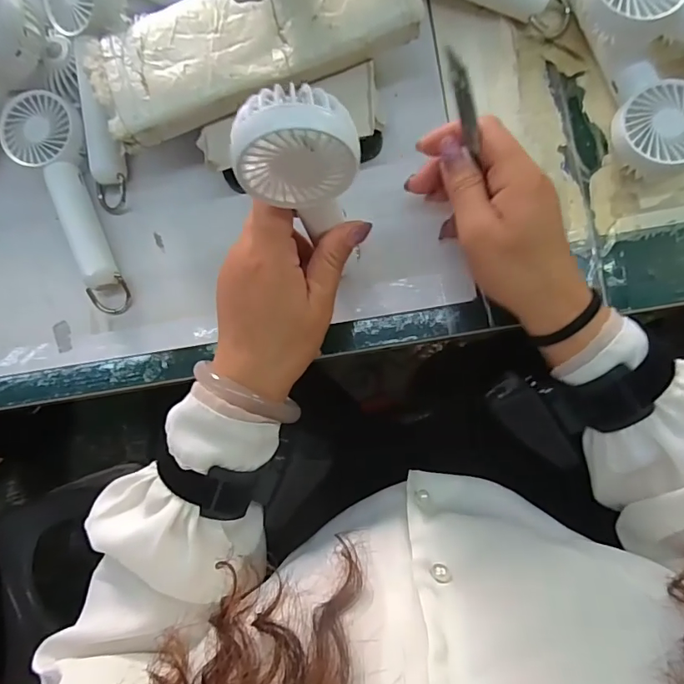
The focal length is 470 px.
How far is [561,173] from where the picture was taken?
329 millimetres

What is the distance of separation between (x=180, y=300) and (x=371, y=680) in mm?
272

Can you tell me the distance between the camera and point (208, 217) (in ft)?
1.207

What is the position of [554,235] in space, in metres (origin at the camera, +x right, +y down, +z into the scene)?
(0.114, -0.056, 0.258)

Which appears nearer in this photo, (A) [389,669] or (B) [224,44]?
(A) [389,669]

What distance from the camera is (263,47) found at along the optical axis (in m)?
0.315

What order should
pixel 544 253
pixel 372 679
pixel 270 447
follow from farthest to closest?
pixel 270 447 > pixel 544 253 > pixel 372 679

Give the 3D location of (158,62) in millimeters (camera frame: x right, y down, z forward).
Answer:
(-119, -181, 317)

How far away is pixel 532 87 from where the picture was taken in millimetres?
337

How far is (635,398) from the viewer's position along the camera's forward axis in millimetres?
266

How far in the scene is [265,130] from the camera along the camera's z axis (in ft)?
0.670

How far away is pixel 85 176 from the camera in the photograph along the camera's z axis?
362mm

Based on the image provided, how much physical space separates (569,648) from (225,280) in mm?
240

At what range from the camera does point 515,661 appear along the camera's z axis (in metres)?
0.185

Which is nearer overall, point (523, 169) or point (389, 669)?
point (389, 669)

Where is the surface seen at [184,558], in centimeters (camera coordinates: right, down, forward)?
(-9.2, 12.7, 27.1)

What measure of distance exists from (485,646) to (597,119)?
0.330 metres

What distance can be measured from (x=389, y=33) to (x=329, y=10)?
40mm

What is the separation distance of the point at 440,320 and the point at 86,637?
299 millimetres

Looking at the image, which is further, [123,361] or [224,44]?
[123,361]

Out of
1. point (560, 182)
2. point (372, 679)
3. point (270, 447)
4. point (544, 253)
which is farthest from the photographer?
point (560, 182)

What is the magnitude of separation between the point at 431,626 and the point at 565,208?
271 millimetres

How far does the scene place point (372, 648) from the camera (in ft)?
0.648
